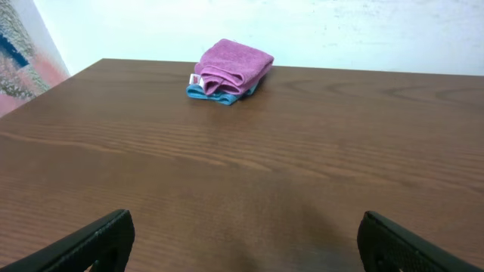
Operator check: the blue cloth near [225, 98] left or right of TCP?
Left, I think.

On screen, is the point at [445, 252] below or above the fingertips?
In the image, the point at [445, 252] is below the fingertips.

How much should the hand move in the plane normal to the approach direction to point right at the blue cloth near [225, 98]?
Move the gripper 3.4 centimeters left and 6.7 centimeters down.

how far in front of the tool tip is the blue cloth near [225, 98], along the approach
Approximately 37.5 centimeters.

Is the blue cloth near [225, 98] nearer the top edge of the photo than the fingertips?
Yes.

